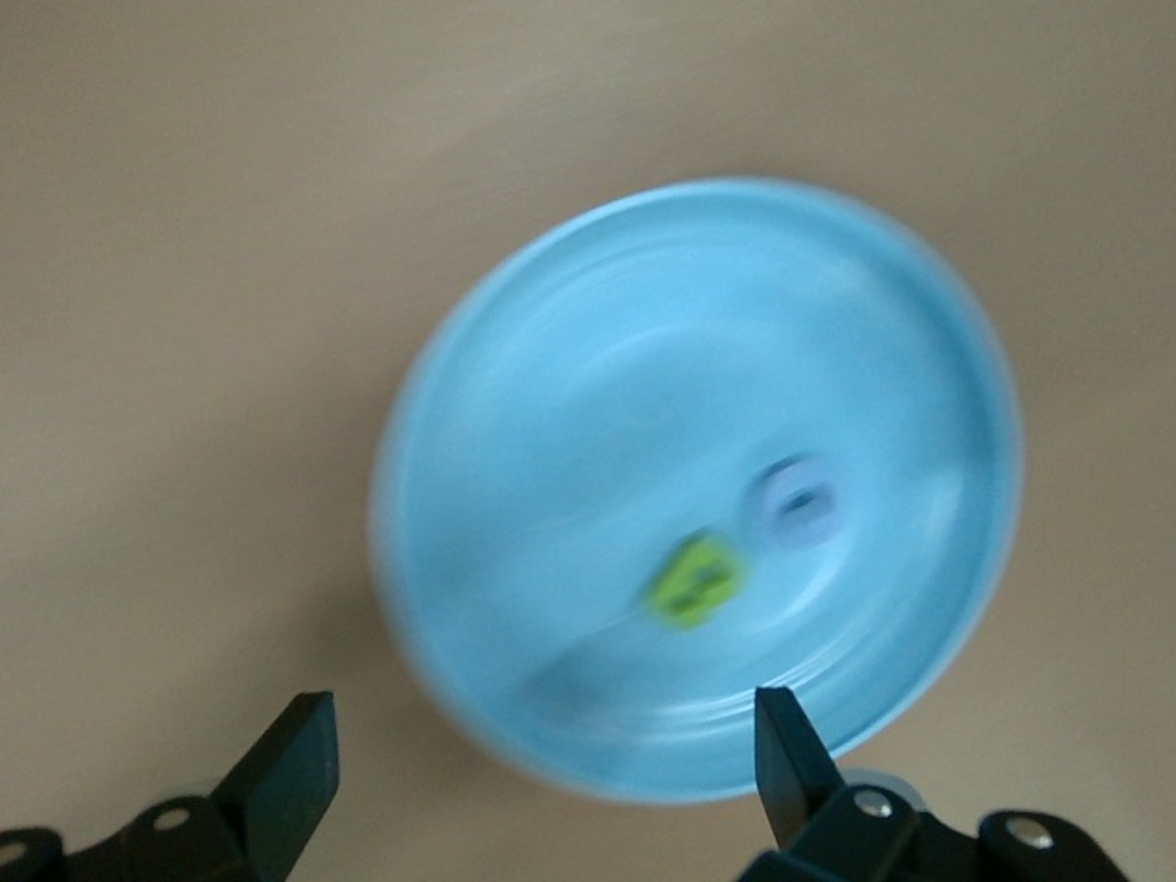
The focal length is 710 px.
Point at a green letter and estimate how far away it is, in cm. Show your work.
Location: (695, 581)
Endpoints: (662, 616), (730, 548)
Apparent size = sqrt((730 - 662)**2 + (616 - 548)**2) = 96 px
Physical size ~ 3.2 cm
Depth = focal length * physical size / apparent size = 710 * 3.2 / 96 = 23.7 cm
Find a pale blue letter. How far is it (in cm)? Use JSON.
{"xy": [802, 508], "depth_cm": 24.1}
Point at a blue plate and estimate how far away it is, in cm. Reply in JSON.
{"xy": [607, 366], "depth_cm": 22.3}
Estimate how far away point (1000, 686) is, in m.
0.278
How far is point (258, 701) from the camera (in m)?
0.235
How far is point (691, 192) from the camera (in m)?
0.195
